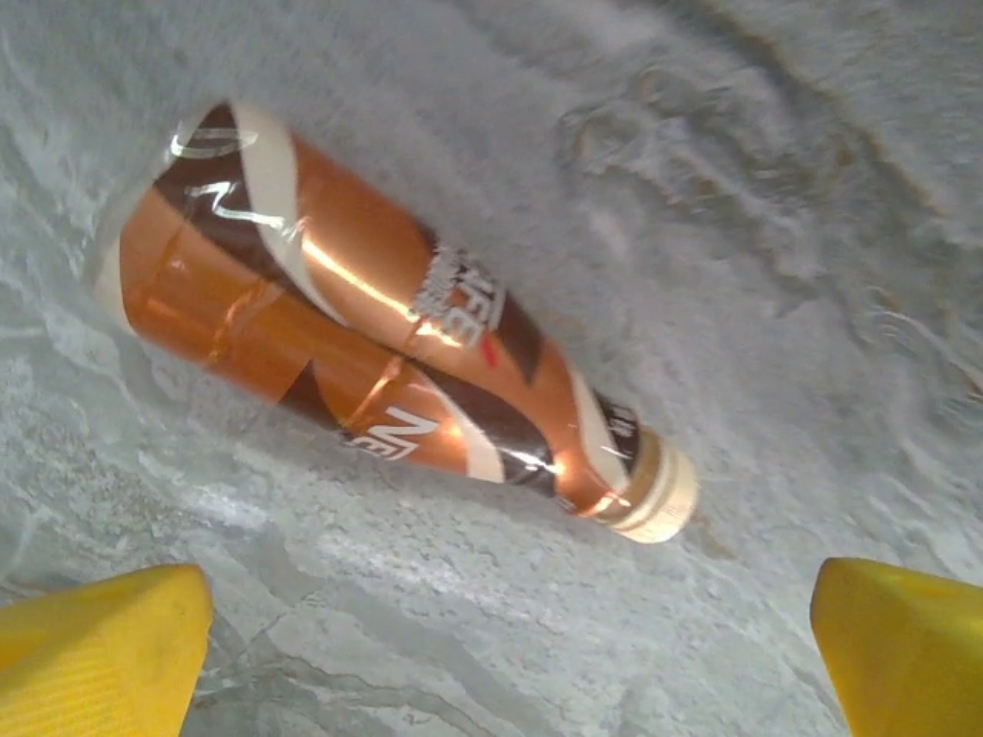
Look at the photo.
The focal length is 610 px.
Does a 66 millimetres opening suffice to grasp the copper bottle across its width? -> Yep
Report the longest visible dimension of the copper bottle. A rough figure will do. -> 161 millimetres
Of the two, the worktop and the copper bottle, which one is farther back? -> The worktop
